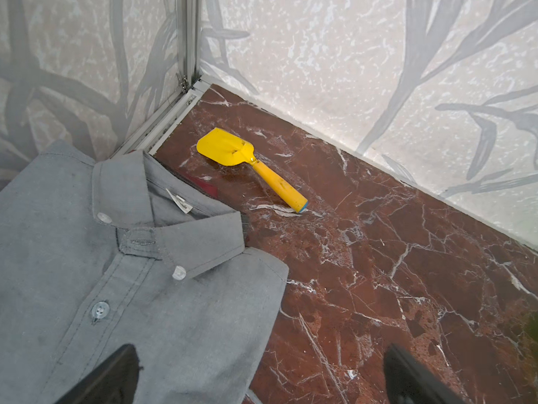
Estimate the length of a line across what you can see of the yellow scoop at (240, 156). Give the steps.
Actual size ≈ 18.3 cm
Edge pixels: (204, 135), (300, 193)
Apparent size = √((300 - 204)² + (193 - 135)²) = 112 px
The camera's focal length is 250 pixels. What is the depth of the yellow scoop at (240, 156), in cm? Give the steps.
Distance = focal length · actual size / apparent size = 250 · 18.3 / 112 = 40.8 cm
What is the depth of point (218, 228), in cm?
26.5
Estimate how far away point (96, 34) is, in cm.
30.5
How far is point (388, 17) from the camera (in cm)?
36.0
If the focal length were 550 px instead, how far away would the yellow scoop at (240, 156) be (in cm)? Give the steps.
Distance = focal length · actual size / apparent size = 550 · 18.3 / 112 = 89.9 cm
